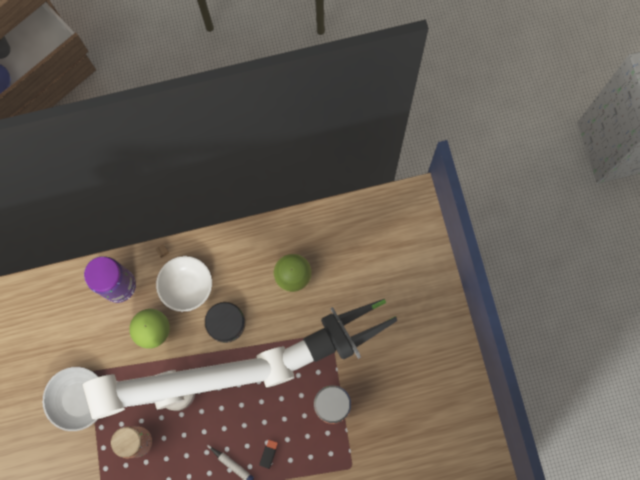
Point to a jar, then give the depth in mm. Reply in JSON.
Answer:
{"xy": [109, 279], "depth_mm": 1814}

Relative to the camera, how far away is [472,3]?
3101 millimetres

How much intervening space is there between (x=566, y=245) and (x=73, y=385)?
1.68m

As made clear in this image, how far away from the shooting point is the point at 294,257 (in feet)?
6.25

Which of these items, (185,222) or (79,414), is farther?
(185,222)

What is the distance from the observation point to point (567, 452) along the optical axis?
2.78 m

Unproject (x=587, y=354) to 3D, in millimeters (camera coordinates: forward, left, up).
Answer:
(2842, -840, -360)

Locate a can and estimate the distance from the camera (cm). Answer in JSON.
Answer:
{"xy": [224, 322], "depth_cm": 190.8}

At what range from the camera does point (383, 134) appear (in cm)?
232.2

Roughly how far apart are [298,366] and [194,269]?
14.89 inches

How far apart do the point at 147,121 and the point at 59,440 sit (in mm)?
692

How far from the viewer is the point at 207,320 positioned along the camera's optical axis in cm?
191.0

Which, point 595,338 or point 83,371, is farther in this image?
point 595,338

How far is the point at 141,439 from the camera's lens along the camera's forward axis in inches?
70.87

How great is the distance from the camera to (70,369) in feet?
6.21

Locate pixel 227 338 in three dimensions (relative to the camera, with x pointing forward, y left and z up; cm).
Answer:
(190.1, 19.4, -20.7)

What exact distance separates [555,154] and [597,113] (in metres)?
0.23

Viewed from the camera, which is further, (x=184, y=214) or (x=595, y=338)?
(x=595, y=338)

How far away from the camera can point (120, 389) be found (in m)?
1.56
